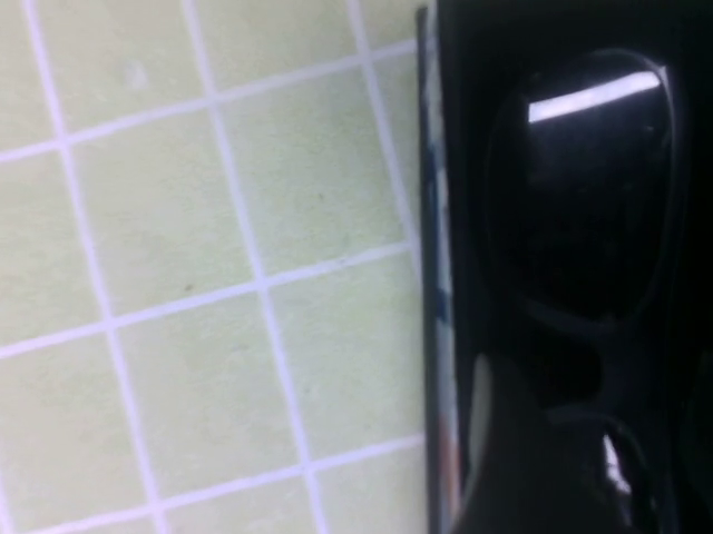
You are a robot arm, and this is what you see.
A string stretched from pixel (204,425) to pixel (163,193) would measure 0.061 m.
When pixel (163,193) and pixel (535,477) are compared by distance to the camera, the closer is pixel (535,477).
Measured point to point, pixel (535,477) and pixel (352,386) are 0.106 m apart.
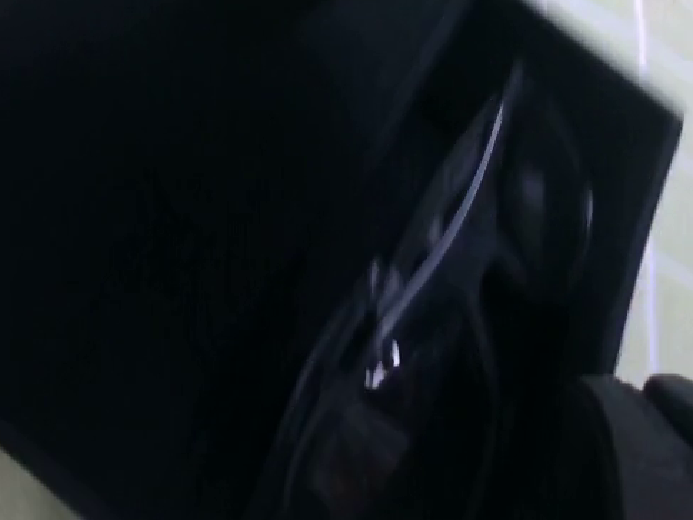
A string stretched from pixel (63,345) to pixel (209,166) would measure 0.050 m.
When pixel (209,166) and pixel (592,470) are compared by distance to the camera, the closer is pixel (592,470).
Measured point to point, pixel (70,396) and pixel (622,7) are 0.264 m apart.
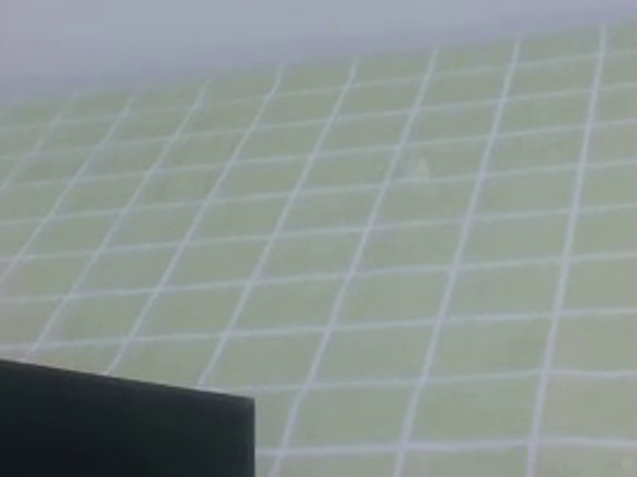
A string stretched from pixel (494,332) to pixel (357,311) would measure 0.069 m.
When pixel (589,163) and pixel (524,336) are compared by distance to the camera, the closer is pixel (524,336).
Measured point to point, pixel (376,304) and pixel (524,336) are 0.077 m apart.
